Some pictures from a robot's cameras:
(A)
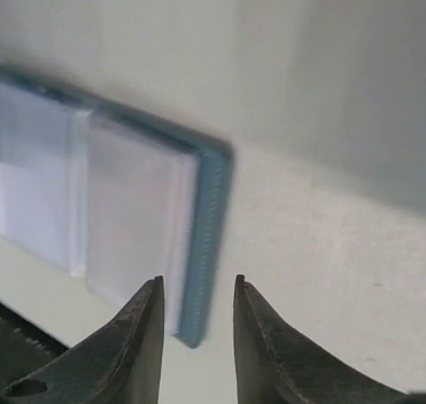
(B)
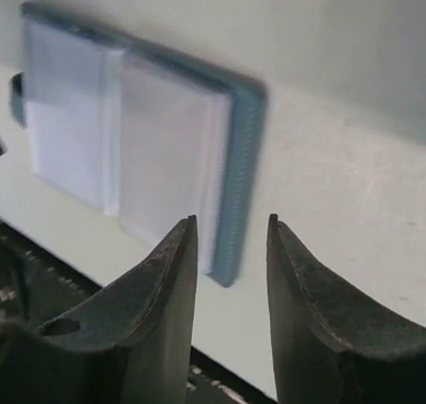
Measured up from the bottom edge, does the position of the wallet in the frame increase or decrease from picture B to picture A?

Decrease

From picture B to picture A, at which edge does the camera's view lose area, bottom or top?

Bottom

